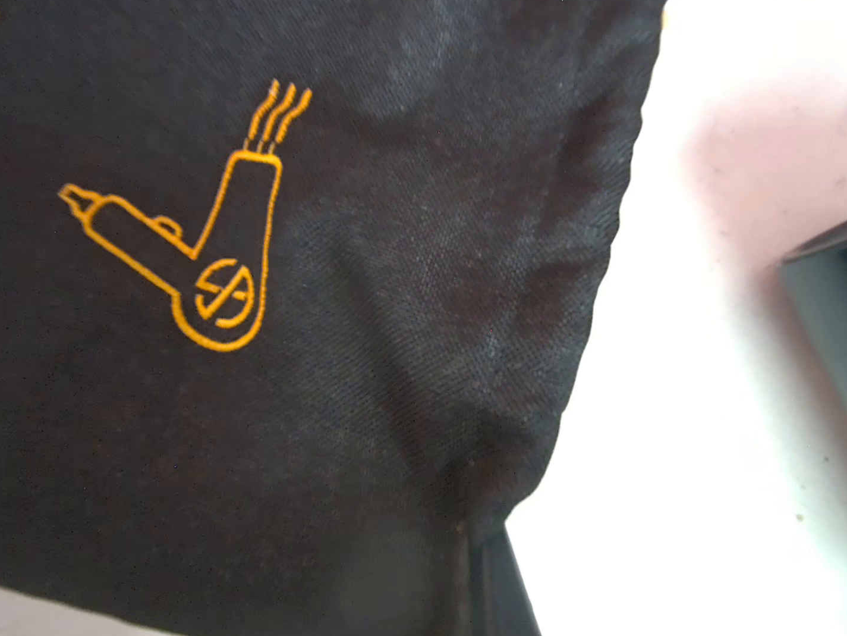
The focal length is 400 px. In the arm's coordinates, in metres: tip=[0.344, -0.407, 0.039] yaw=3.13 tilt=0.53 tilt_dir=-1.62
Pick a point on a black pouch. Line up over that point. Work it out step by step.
Black pouch: pixel (261, 190)
Spot straight below the gripper: (474, 503)
Gap right in the image ≈ -0.059 m
Gap up in the image ≈ 0.084 m
Image right, in the arm's axes = (cos(yaw), sin(yaw)) = (cos(3.13), sin(3.13)) = (-1.000, 0.012)
Image up, in the arm's axes = (-sin(yaw), cos(yaw)) = (-0.012, -1.000)
Move = gap right × image right + gap up × image up = -0.059 × (-1.000, 0.012) + 0.084 × (-0.012, -1.000) = (0.058, -0.085) m
New position = tip + move = (0.344, -0.407) + (0.058, -0.085) = (0.402, -0.492) m
Length of the move = √(0.058² + (-0.085)²) = 0.103 m
Lined up before moving (within 0.02 m)? 0.103 ≥ 0.02, so no
